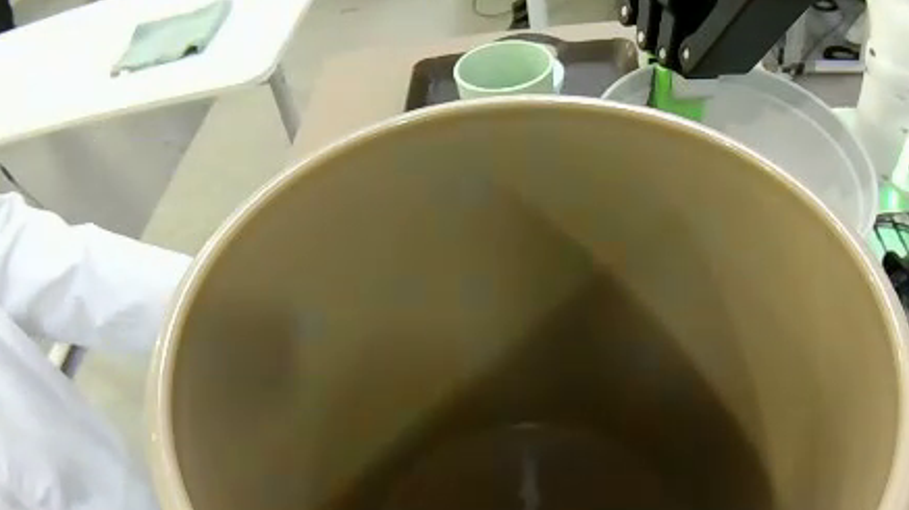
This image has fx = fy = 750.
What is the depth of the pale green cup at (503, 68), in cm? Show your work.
Physical size ≈ 8.8 cm
Edge pixels: (454, 72), (555, 64)
Size in pixels = √((555 − 454)² + (72 − 64)²) = 101 px
Depth = focal length × physical size ÷ size in pixels = 750 × 8.8 ÷ 101 = 65.3 cm
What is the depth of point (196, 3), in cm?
138.2
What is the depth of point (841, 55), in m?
2.872
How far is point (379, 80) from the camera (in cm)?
97.3
